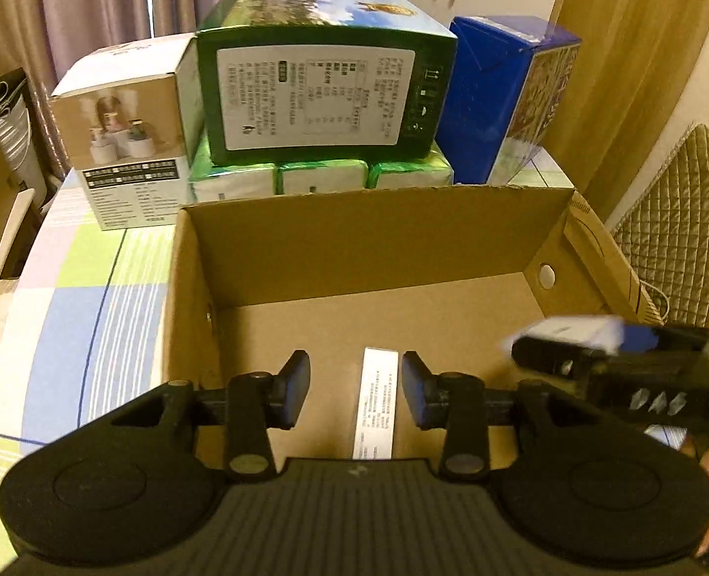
### Please tell me the depth of point (69, 250) as seen from the camera. Use a full sentence.
The distance between the lens and point (69, 250) is 0.337 m.

### Estimate depth: point (229, 540). Use a full sentence.
Point (229, 540) is at a depth of 0.043 m.

### How much is the distance from point (250, 7) to point (545, 362)? Use a full sentence.
distance from point (250, 7) to point (545, 362) is roughly 0.340 m

### How far off is point (545, 362) from whoever took this picture? Use a full sentence.
Point (545, 362) lies at roughly 0.169 m from the camera.

### Point (69, 250) is how far from point (486, 56)? Use a full sentence.
The distance of point (486, 56) from point (69, 250) is about 0.502 m.

### How much distance separates the camera from point (373, 94)? Use a full sentence.
The range from the camera to point (373, 94) is 0.266 m.

### Point (373, 94) and point (229, 540): distance? Use a full sentence.
Point (373, 94) and point (229, 540) sit about 0.296 m from each other.

